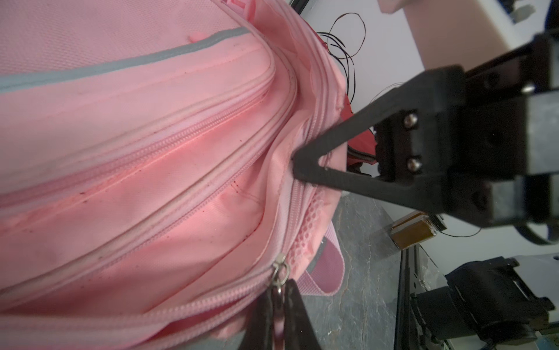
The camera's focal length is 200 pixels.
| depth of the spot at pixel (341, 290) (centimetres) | 26.1 |
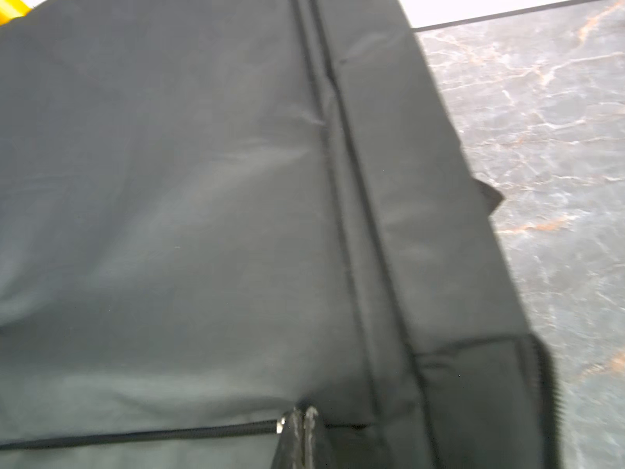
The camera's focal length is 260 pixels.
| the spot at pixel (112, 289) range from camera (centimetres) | 12.4 |
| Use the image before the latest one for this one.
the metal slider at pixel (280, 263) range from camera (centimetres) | 9.0 |
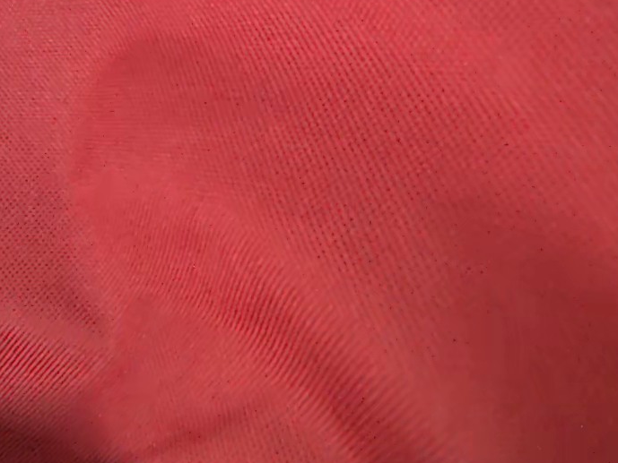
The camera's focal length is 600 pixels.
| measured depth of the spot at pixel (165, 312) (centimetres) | 12.1 |
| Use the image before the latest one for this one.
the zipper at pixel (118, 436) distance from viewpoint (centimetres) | 10.9 |
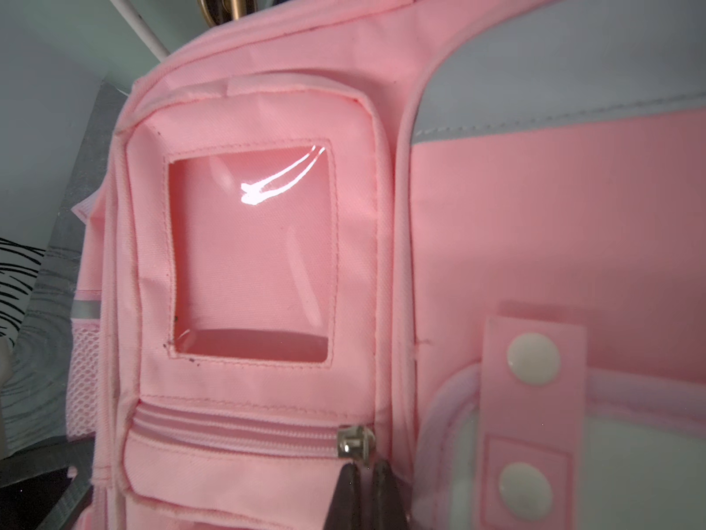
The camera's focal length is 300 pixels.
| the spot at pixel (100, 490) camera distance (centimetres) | 13.7 |
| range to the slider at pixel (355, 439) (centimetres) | 8.7 |
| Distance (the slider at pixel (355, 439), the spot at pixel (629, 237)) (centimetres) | 8.9 |
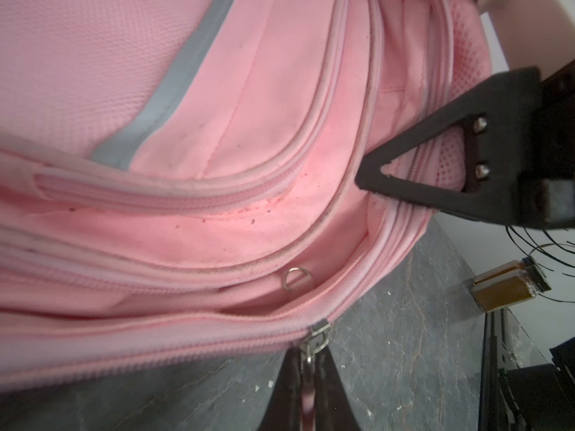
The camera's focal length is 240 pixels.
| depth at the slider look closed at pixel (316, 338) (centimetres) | 9.2 |
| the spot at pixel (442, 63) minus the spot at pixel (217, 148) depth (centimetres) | 2.9 |
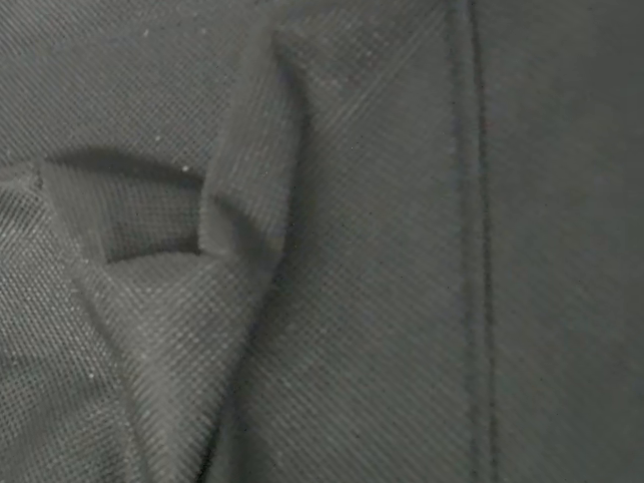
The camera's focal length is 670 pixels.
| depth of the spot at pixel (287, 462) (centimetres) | 9.6 |
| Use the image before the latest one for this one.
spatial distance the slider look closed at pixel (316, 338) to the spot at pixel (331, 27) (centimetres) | 13.9 |
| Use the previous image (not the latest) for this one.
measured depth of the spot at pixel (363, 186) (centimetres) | 12.6 |
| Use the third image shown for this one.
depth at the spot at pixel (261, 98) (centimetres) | 10.7 |
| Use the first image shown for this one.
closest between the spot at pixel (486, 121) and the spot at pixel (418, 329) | spot at pixel (486, 121) |
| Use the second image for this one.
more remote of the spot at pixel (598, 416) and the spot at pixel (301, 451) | spot at pixel (598, 416) |
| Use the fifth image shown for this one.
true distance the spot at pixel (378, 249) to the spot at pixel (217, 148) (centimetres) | 8.4 |
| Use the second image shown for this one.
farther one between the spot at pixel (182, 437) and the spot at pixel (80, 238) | spot at pixel (80, 238) |
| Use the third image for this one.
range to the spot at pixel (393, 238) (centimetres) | 9.6 |
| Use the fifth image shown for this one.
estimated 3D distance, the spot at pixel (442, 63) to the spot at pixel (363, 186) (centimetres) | 7.6 |
